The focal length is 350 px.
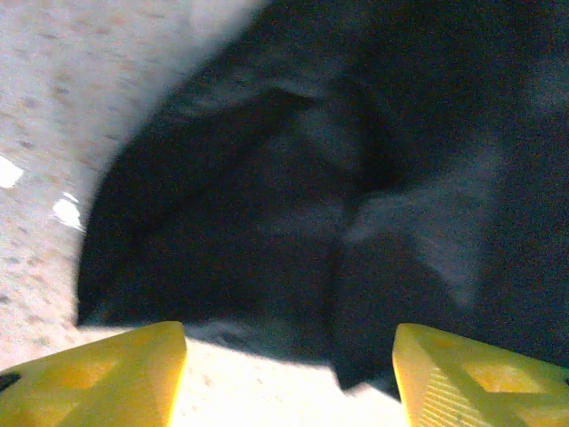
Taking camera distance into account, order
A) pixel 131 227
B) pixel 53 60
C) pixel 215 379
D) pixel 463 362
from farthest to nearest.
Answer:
1. pixel 215 379
2. pixel 131 227
3. pixel 53 60
4. pixel 463 362

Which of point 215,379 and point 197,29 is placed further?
point 215,379

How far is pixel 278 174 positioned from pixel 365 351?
0.102 metres

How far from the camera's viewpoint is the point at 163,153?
0.111 meters

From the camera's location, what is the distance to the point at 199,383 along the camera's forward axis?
0.552ft

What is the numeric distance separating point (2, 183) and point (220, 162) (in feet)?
0.209

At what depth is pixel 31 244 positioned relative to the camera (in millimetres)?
111

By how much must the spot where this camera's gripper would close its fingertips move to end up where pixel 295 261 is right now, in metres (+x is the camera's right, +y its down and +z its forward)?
(0.003, -0.014, 0.050)

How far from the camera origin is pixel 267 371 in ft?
0.597

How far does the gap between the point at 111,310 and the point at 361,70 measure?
0.122 metres

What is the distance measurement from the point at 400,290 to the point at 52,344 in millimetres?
147

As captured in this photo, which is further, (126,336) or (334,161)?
(334,161)

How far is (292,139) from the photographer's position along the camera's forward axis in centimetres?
12.0

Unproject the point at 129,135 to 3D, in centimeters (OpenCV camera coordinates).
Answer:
(-4.8, -2.4, 10.7)

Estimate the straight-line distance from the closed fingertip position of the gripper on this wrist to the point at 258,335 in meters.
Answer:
0.059

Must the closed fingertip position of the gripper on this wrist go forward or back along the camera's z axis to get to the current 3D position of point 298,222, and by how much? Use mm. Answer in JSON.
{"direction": "forward", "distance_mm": 42}

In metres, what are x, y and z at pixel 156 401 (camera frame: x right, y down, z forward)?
(-0.028, 0.041, 0.075)

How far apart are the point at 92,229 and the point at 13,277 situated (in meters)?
0.031

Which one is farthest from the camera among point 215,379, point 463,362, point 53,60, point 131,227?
point 215,379

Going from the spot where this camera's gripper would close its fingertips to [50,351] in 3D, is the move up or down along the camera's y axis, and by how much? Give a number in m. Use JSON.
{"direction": "down", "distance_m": 0.019}

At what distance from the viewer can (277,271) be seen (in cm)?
14.3

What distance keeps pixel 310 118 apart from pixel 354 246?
57 millimetres

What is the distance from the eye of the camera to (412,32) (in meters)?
0.119

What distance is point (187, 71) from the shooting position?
10.4cm

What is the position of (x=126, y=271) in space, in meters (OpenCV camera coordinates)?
(-0.056, 0.021, 0.122)

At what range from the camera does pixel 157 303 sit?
0.128m

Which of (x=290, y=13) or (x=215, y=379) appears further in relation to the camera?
(x=215, y=379)
